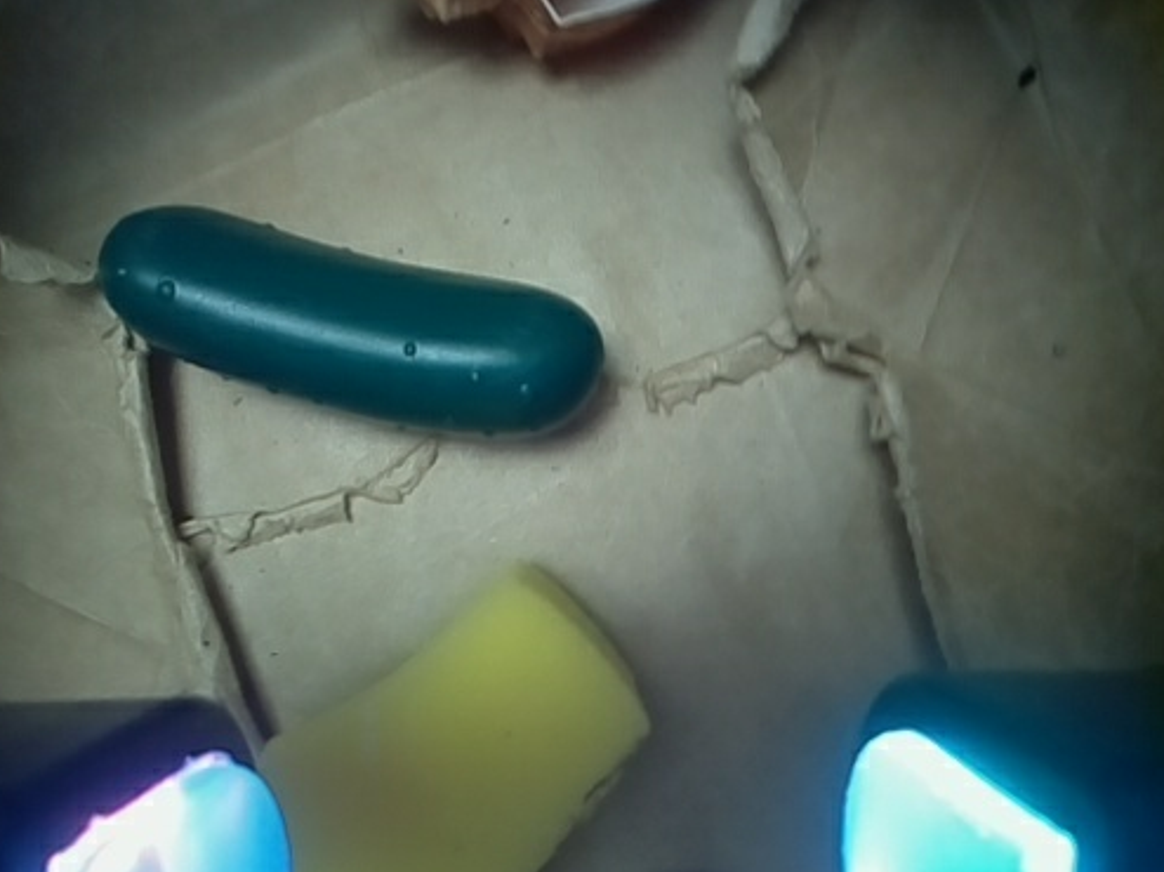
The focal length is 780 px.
**Question:** Is a gripper opening of 0.0091 m too small to fit around the glossy dark green cucumber-shaped toy? Yes or no?
**Answer:** Yes

**Question:** In the camera's frame, what displacement brings the sponge near (430, 795) to where the glossy dark green cucumber-shaped toy near (413, 347) is? Give left/right, up/down and forward/back.
**Answer:** Left 0.003 m / up 0.057 m / forward 0.005 m

